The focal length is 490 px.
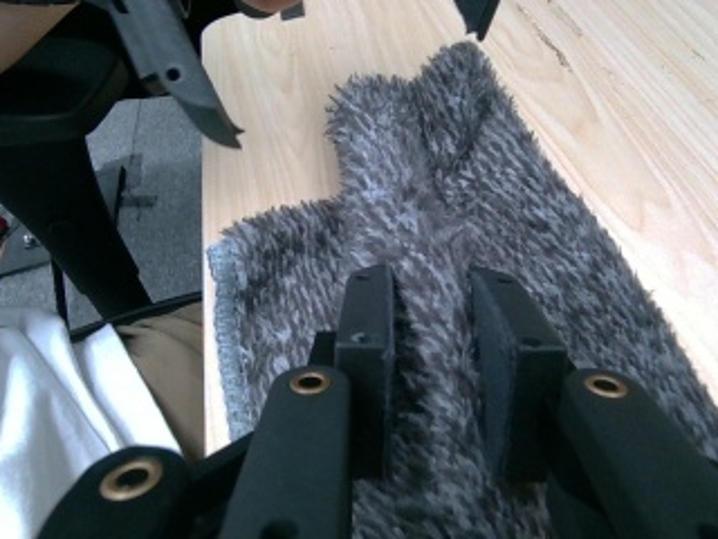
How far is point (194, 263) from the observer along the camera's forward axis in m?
1.22

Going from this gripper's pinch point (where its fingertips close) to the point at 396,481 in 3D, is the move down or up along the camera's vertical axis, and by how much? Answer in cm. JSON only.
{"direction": "down", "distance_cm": 2.8}

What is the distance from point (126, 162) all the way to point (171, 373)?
52.85 inches

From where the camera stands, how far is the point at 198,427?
32.4 centimetres

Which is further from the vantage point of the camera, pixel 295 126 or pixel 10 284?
pixel 10 284

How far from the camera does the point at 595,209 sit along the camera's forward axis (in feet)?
0.86

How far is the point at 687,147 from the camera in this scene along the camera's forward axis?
0.27 metres

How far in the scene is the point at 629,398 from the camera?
0.194 feet

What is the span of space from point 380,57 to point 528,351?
1.184 ft

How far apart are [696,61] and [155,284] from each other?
3.789 feet

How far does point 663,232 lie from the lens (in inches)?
9.64

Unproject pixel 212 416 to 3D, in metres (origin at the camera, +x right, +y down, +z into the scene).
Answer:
(-0.070, 0.071, 0.237)

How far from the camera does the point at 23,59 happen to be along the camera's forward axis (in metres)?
0.35

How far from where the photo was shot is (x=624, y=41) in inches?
13.28

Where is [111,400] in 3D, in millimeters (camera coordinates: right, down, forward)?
(-163, 86, 327)

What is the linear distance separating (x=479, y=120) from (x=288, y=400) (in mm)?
169

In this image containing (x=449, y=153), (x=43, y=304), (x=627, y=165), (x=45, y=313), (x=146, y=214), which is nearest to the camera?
(x=449, y=153)

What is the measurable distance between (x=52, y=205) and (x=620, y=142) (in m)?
0.44

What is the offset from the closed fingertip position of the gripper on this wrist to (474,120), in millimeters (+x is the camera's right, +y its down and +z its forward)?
(34, -68, 87)

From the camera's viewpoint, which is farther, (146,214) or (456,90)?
(146,214)

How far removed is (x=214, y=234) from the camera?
0.31 metres

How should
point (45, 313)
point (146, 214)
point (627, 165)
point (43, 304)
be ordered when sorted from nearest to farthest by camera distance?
point (627, 165) → point (45, 313) → point (43, 304) → point (146, 214)

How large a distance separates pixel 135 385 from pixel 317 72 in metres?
0.26

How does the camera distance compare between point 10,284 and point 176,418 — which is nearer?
point 176,418

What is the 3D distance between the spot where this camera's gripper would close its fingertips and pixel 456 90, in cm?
12.3

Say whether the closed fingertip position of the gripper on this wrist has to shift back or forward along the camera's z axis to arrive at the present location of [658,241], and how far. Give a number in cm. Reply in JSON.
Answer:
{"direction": "forward", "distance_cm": 13.1}

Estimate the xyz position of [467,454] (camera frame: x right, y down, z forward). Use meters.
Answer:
(0.018, 0.031, 0.080)
